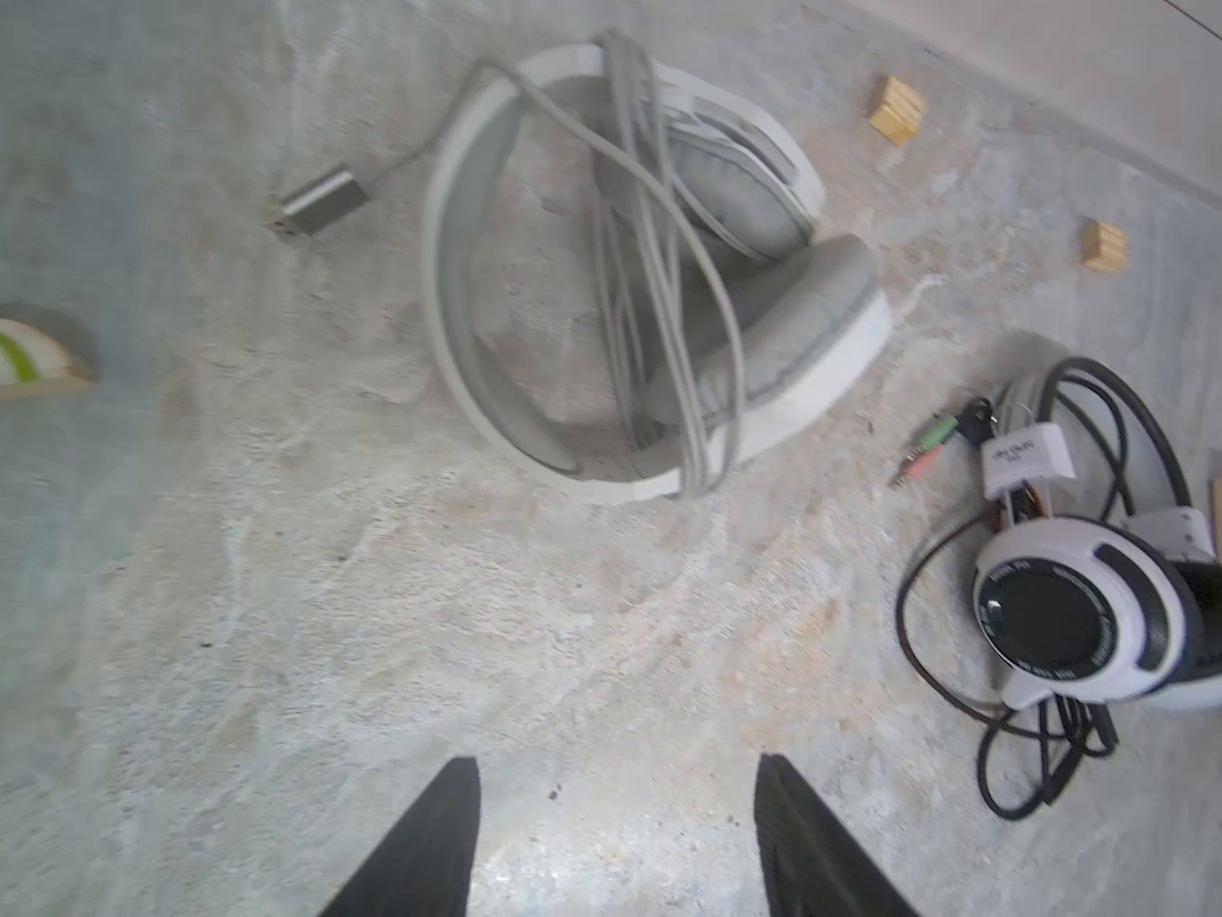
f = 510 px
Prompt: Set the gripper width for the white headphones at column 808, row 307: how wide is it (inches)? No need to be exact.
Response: Approximately 7 inches.

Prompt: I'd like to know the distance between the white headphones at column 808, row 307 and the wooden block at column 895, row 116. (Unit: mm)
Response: They're about 258 millimeters apart.

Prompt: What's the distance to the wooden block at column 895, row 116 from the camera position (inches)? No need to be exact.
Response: Its depth is about 14 inches.

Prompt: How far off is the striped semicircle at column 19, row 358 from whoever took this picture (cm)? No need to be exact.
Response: Approximately 19 centimeters.

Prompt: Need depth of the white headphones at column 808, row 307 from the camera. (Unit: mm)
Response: It's about 201 millimeters away.

